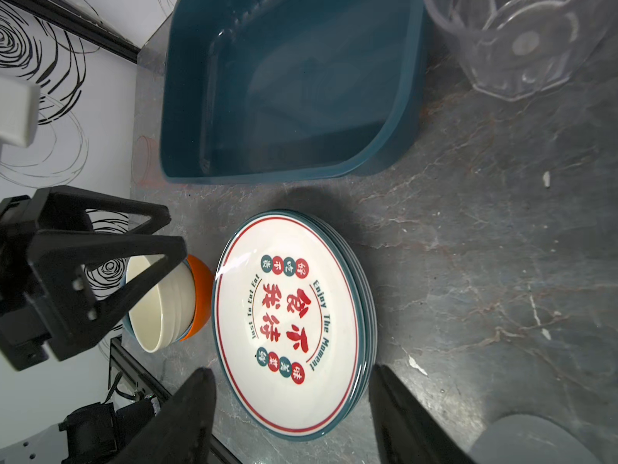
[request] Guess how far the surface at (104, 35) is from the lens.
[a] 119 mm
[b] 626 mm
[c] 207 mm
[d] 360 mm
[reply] b
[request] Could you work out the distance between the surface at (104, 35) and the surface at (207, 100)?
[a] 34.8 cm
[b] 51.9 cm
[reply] b
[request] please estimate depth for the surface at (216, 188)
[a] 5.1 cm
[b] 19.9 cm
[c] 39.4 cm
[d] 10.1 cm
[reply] c
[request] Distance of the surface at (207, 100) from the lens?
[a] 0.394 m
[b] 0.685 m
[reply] a
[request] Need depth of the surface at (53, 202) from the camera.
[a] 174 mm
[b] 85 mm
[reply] a
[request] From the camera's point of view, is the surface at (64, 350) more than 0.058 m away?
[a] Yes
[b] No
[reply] a
